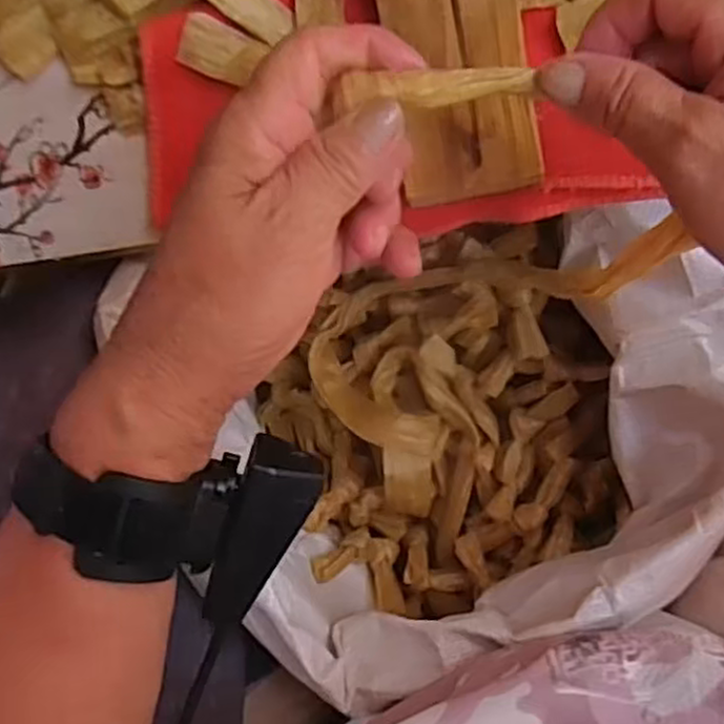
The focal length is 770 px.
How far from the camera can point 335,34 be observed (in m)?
0.259

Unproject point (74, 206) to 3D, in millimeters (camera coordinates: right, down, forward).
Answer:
(-136, -73, 398)

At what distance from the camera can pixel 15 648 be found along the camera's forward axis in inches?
9.96

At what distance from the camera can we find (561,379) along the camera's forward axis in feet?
1.402

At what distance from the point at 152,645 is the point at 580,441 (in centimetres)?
26.4

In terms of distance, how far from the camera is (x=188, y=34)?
1.211 feet

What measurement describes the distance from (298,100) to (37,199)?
0.653ft

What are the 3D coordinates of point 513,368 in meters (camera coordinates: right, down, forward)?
(0.087, 0.004, 0.433)

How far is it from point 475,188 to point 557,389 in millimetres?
145

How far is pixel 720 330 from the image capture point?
1.183ft

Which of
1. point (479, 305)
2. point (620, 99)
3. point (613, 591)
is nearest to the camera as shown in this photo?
point (620, 99)

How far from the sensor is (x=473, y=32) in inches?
13.52

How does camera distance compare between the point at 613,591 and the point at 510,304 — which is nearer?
the point at 613,591

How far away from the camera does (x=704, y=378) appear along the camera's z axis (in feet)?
1.161

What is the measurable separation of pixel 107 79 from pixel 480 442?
0.867 ft

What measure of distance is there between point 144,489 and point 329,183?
0.117m

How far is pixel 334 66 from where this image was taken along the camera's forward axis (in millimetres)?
261

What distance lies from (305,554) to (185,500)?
6.54 inches

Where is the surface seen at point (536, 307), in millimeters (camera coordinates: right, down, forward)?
(101, -30, 438)

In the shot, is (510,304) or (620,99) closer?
(620,99)

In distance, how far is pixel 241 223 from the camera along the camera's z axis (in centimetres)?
24.5

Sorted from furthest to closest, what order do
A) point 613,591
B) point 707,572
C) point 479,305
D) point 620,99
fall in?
point 479,305 → point 707,572 → point 613,591 → point 620,99

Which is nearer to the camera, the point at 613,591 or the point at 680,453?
the point at 613,591
